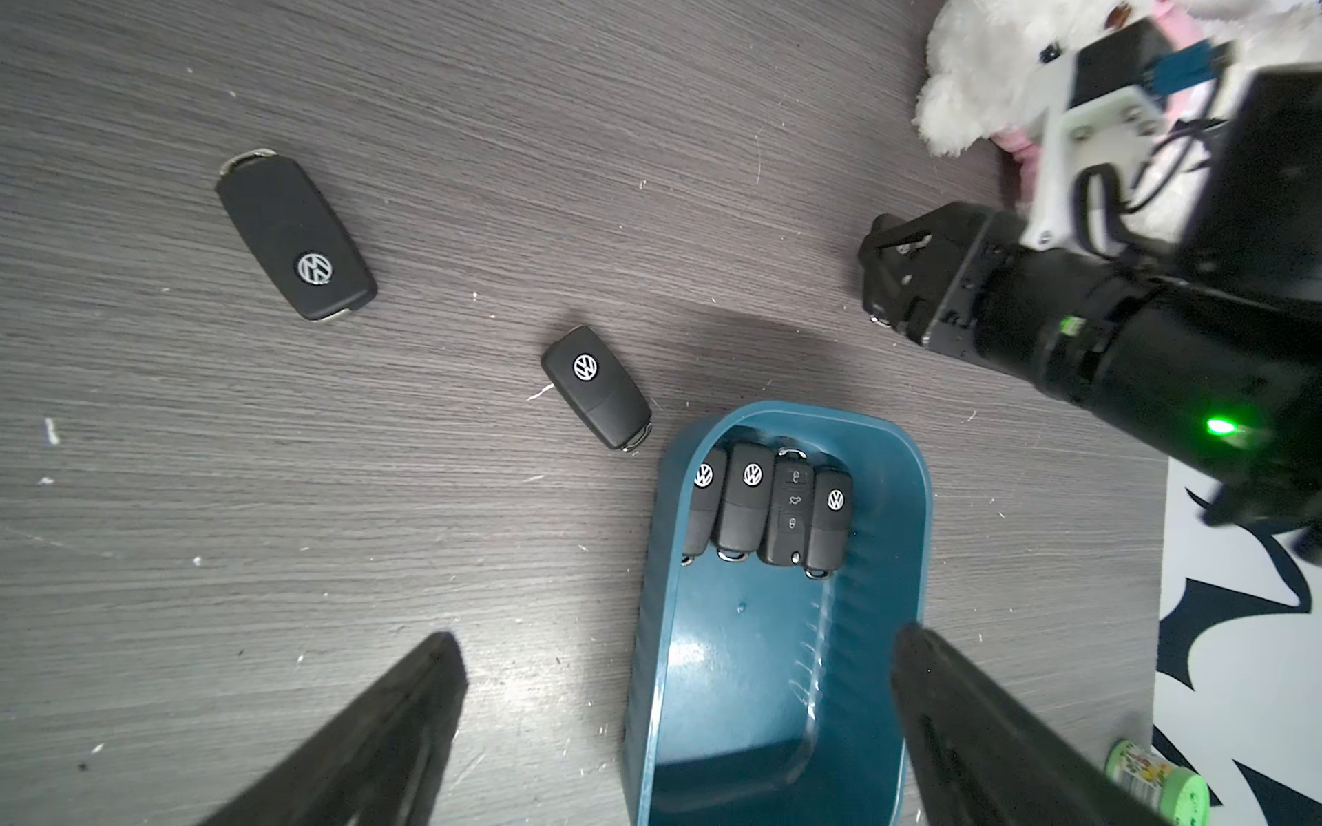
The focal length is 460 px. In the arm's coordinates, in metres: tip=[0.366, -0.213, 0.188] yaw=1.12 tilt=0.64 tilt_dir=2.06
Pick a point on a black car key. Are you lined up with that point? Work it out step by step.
Black car key: pixel (291, 230)
Going straight down, the gripper lands at: (542, 508)
Error right in the picture ≈ -0.109 m
Error up in the picture ≈ 0.122 m
Picture right, in the arm's axes = (cos(yaw), sin(yaw)) = (cos(1.12), sin(1.12)) = (0.436, 0.900)
Picture up, in the arm's axes = (-sin(yaw), cos(yaw)) = (-0.900, 0.436)
Move = error right × picture right + error up × picture up = -0.109 × (0.436, 0.900) + 0.122 × (-0.900, 0.436) = (-0.157, -0.045) m
Goal = tip + move = (0.366, -0.213) + (-0.157, -0.045) = (0.209, -0.258) m
Distance to move = √((-0.157)² + (-0.045)²) = 0.163 m
Lined up (within 0.02 m)? 0.163 ≥ 0.02, so no
